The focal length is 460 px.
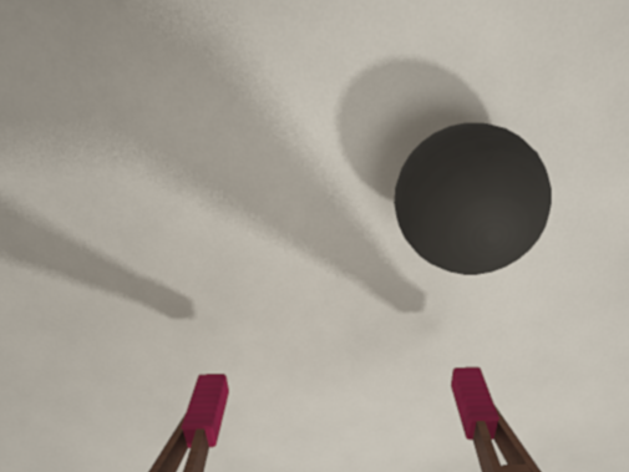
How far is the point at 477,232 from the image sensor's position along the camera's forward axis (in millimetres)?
85

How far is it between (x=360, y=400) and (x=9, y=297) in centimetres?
11.1

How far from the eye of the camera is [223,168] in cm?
11.5

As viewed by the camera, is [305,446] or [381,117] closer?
[381,117]

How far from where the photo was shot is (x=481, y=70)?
101 mm

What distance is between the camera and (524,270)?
0.127 meters

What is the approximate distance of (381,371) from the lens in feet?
0.488

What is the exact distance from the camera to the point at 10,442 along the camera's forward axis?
0.170 meters

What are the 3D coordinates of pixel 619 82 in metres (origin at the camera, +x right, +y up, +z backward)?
(0.069, 0.035, -0.101)

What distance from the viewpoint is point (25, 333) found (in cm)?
14.3

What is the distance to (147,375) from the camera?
15.2 cm

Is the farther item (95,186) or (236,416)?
(236,416)

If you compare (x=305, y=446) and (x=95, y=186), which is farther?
(x=305, y=446)

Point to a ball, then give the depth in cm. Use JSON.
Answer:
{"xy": [472, 198], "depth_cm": 8.3}

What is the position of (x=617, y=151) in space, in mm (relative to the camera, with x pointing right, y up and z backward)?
(74, 21, -109)

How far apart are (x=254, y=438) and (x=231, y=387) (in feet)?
0.089

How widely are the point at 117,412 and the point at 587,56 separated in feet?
0.568

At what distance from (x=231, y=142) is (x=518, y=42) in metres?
0.068
